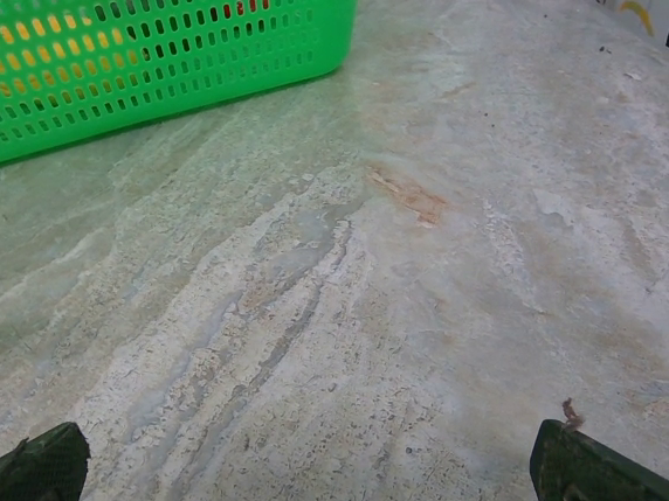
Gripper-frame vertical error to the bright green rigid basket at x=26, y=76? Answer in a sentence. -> In the wrist camera image, the vertical offset of the bright green rigid basket from the gripper's pointing line is 66 mm up.
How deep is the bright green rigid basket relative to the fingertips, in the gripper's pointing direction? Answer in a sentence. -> Looking down the gripper's axis, the fingertips are behind the bright green rigid basket by 178 mm.
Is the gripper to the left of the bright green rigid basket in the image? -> no
